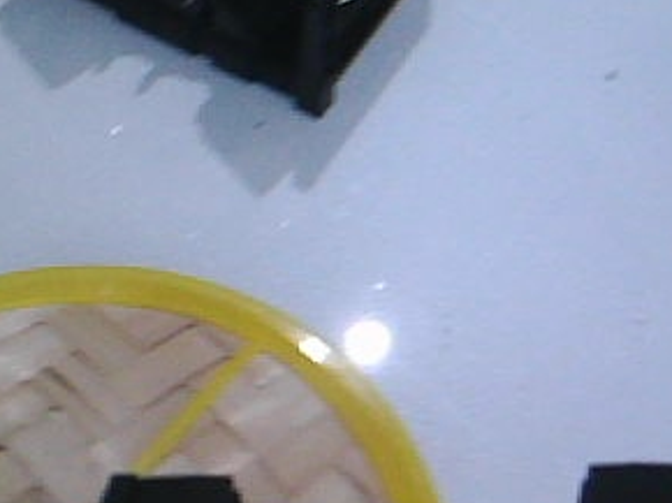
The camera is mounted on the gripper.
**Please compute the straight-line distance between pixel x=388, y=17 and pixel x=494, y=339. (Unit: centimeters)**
18.2

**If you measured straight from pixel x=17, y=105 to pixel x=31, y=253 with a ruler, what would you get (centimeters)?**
8.2

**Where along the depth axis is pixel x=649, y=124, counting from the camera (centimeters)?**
54.5

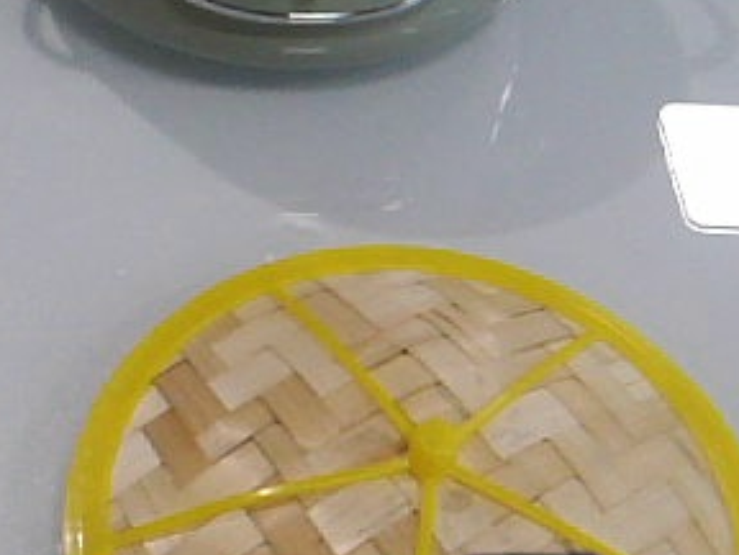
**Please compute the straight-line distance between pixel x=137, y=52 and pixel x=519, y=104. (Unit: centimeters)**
16.9

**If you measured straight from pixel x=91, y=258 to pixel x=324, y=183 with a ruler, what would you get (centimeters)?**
10.0

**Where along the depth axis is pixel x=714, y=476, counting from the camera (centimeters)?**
40.7

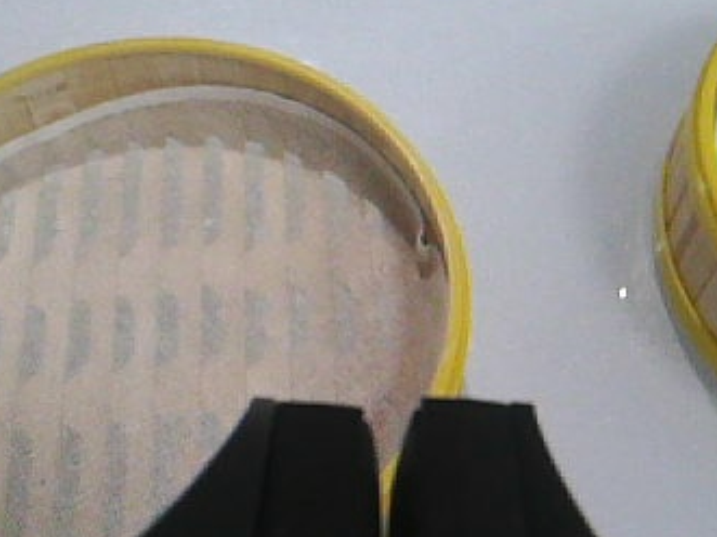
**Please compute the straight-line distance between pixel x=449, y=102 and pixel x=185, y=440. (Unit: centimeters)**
19.5

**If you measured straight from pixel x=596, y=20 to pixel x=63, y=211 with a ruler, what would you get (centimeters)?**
25.7

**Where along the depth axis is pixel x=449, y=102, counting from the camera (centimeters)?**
47.5

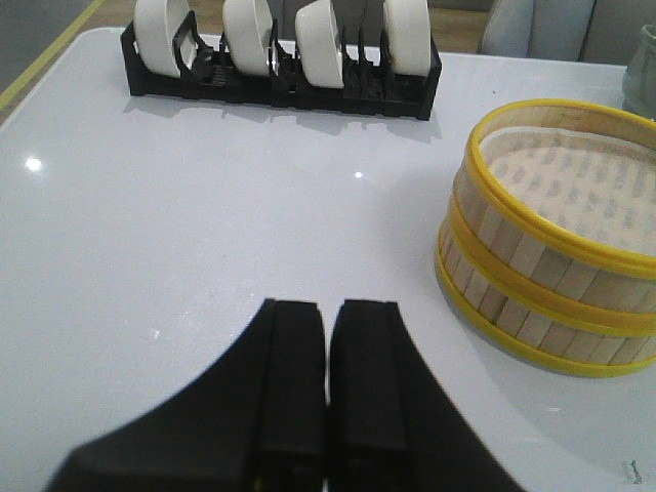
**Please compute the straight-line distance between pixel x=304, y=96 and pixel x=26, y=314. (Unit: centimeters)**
41.5

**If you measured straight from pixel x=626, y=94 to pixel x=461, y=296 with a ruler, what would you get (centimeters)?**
51.6

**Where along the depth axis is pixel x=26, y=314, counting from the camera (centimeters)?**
40.6

